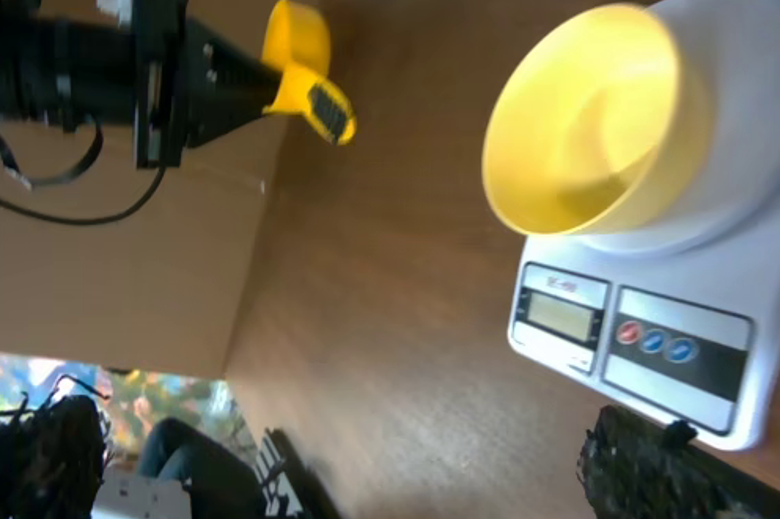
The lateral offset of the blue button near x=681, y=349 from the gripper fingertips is 16.0 cm to the right.
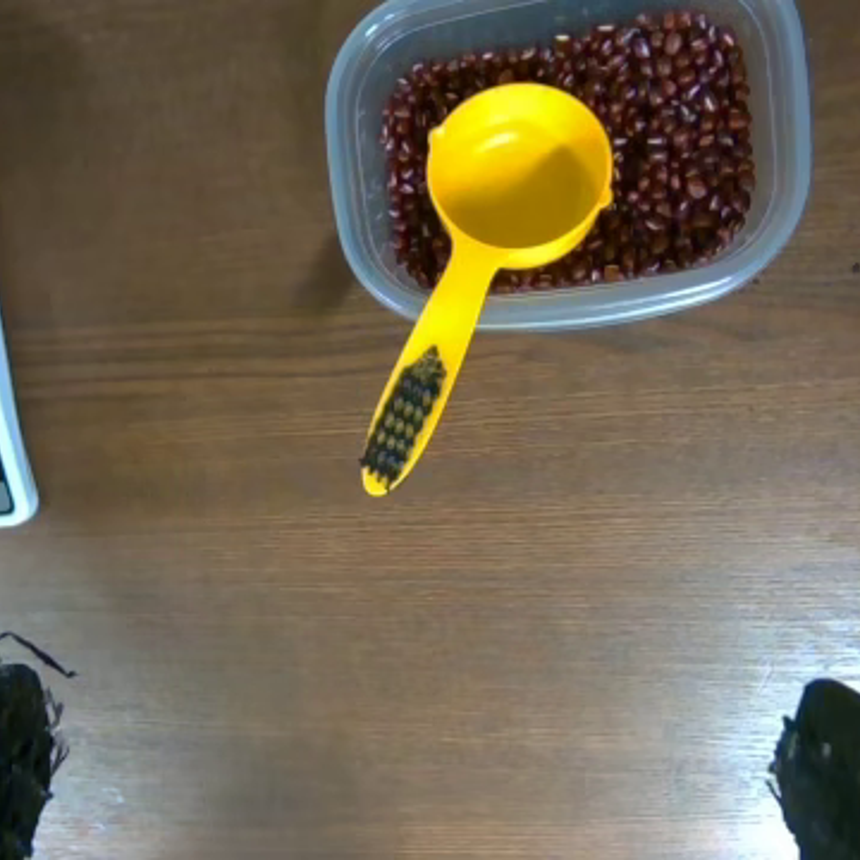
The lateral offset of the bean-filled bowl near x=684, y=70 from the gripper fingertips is 9.1 cm to the right.
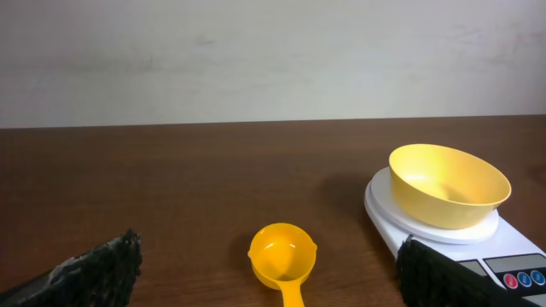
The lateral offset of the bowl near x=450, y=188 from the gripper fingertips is 22.4 cm to the right.
